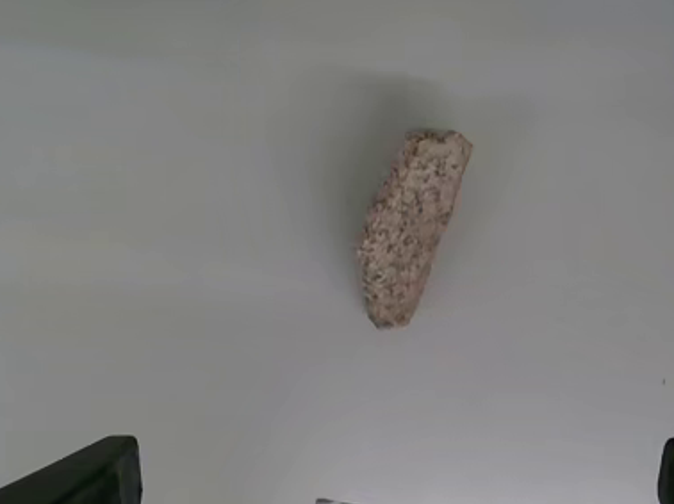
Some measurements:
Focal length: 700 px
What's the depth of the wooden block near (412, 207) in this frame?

21.8 cm.

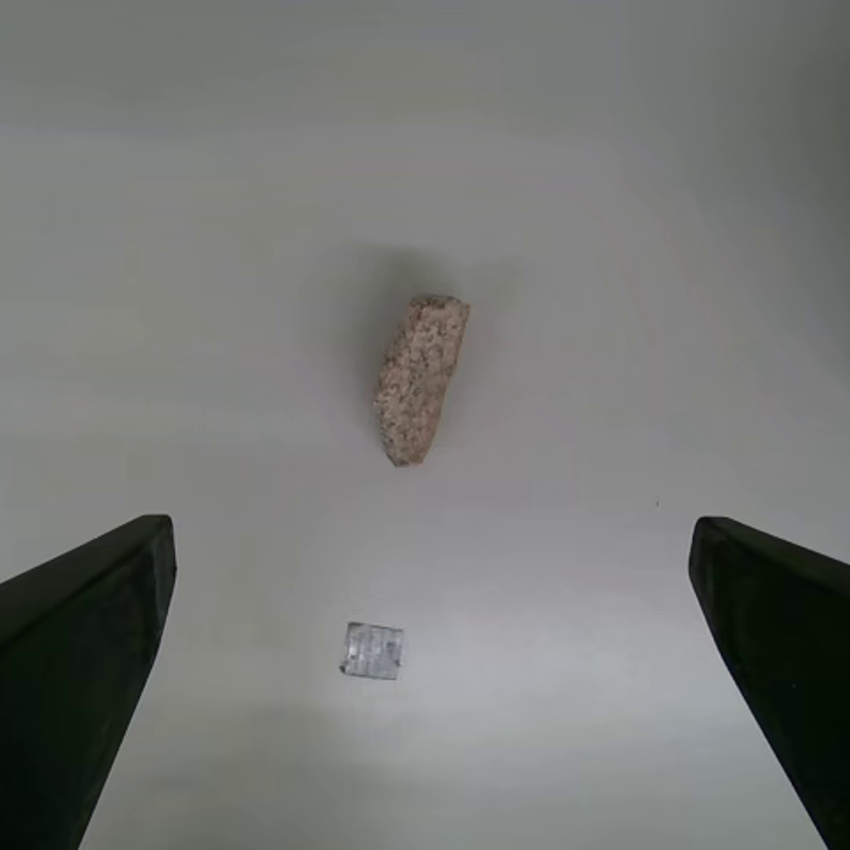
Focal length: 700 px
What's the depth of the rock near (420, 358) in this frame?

24.9 cm.

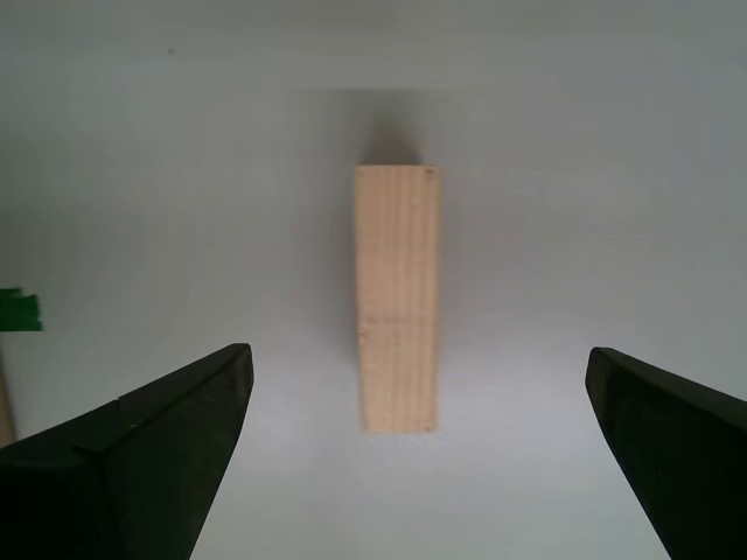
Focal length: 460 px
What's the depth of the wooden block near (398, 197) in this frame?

19.2 cm.

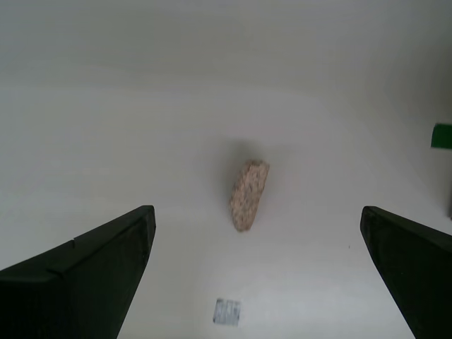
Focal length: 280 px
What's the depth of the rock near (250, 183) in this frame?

23.3 cm.

